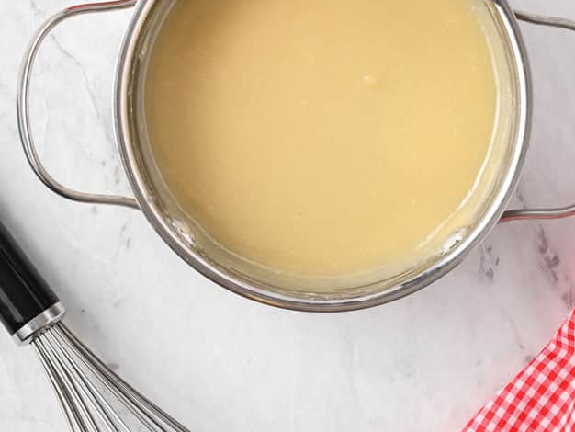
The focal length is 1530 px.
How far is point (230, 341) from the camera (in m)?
0.62
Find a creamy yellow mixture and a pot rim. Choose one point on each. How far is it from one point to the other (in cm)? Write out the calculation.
Creamy yellow mixture: pixel (328, 98), depth: about 57.6 cm
Pot rim: pixel (293, 296), depth: about 57.5 cm
Difference in the image plane: about 7.5 cm
Depth difference = 57.6 - 57.5 = 0.1 cm
Distance = sqrt(difference in the image plane^2 + depth difference^2) = sqrt(7.5^2 + 0.1^2) = 7.5 cm
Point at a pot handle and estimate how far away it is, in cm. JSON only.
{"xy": [25, 104], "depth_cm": 58.2}
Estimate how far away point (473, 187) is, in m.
0.59
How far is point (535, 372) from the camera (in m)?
0.61
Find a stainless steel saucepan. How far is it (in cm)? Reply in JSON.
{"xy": [163, 198], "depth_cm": 58.4}
